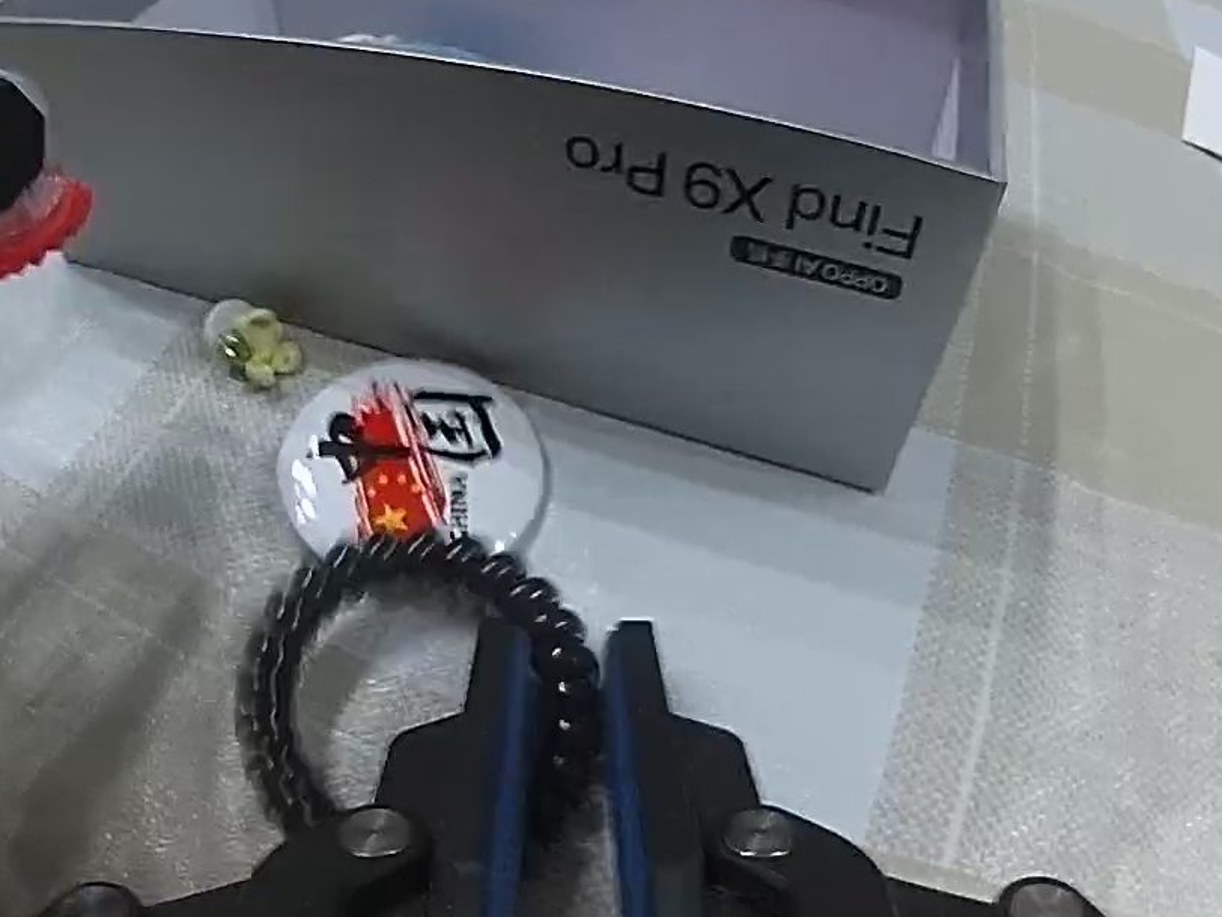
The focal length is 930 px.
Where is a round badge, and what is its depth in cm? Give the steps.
Pixel: (410, 446)
Opposite edges: (280, 457), (543, 453)
Size in the image = sqrt((543 - 280)^2 + (457 - 453)^2) = 263 px
True size: about 4.3 cm
Distance from the camera = focal length * true size / size in the image = 930 * 4.3 / 263 = 15.2 cm
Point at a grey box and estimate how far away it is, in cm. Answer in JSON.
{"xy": [628, 140], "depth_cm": 11.4}
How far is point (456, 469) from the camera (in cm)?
14.5
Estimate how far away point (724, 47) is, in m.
0.197
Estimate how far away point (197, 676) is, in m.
0.126
